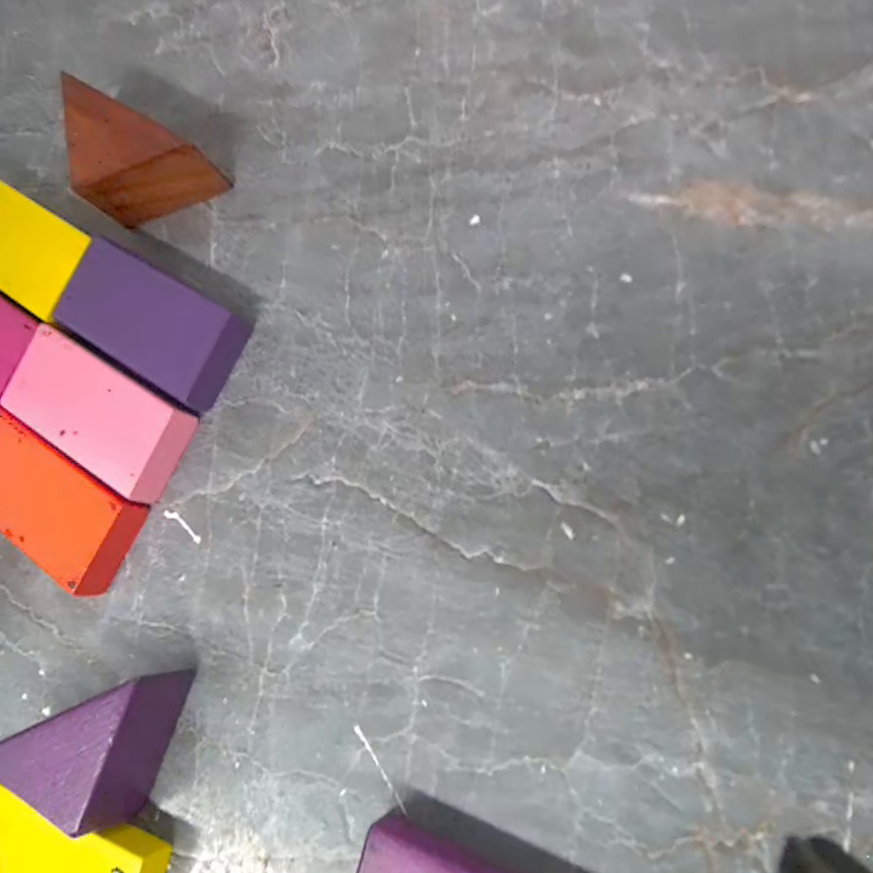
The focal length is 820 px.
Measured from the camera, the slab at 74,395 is 254 mm away.
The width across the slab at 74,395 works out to 29 mm.
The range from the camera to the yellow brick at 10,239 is 275 mm.
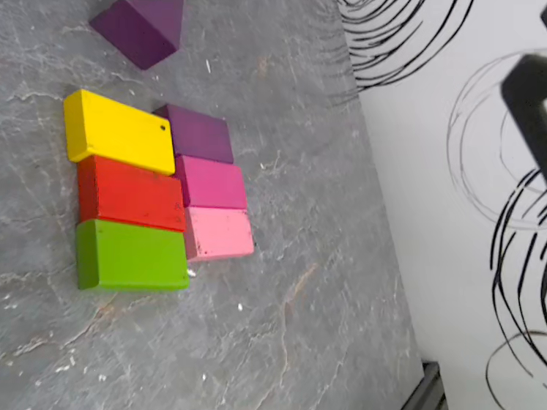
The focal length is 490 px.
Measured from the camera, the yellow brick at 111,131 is 246 mm away.
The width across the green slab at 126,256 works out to 30 mm.
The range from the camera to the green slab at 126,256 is 236 mm.
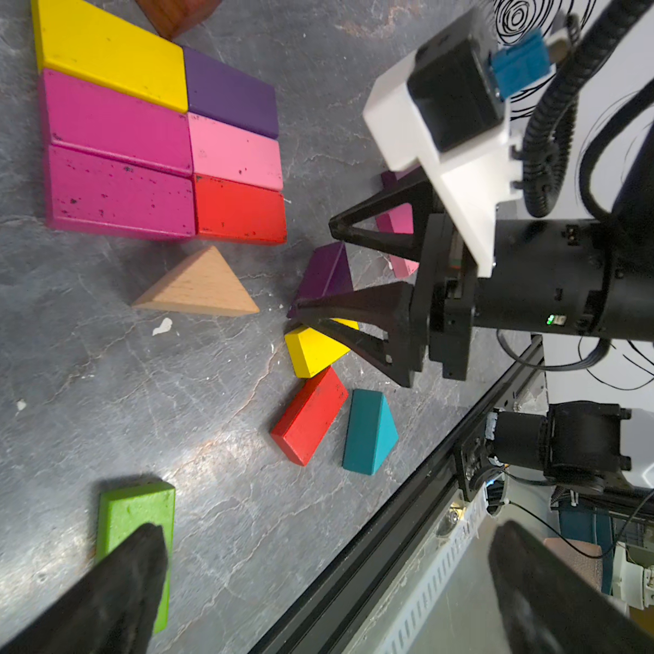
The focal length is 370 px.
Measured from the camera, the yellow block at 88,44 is 156 mm away.
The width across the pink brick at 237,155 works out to 30 mm.
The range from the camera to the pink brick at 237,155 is 208 mm.
